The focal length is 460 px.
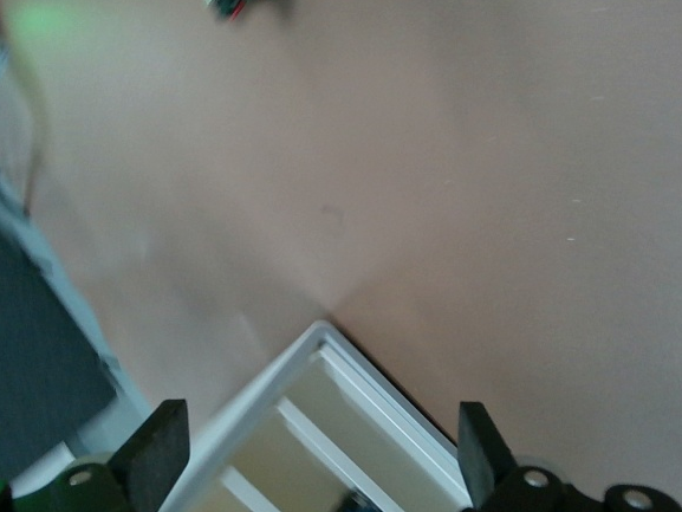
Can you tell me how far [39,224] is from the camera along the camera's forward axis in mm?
642

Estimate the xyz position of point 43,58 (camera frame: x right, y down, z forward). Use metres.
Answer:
(-0.301, -0.200, 0.466)

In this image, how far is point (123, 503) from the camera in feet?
0.30

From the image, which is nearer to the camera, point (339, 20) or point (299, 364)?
point (339, 20)

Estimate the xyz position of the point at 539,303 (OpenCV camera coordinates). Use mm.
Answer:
(137, 33, 312)

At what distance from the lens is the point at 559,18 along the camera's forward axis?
0.759 ft

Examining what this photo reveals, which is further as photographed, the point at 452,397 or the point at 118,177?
the point at 118,177

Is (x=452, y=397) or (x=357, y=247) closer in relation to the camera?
(x=357, y=247)

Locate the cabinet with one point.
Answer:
[325, 414]

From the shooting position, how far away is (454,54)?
0.27 metres

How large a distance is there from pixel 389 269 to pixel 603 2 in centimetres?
21.9

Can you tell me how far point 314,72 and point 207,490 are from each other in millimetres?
291

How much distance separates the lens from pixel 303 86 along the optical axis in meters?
0.33

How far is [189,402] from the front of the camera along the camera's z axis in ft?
2.17

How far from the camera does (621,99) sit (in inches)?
9.21

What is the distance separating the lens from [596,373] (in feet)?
1.03

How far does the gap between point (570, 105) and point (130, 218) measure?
456mm

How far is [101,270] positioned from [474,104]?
53.6cm
